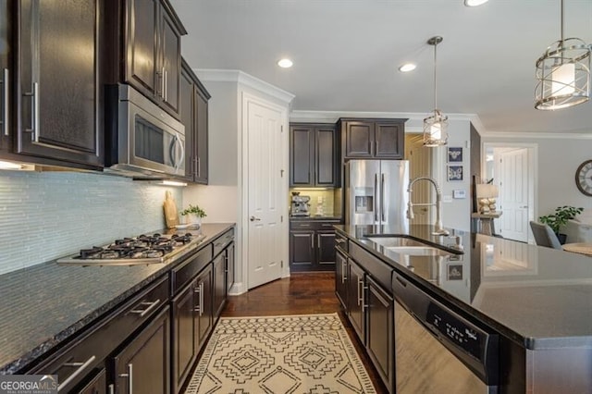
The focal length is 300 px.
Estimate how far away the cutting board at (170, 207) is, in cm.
309.0
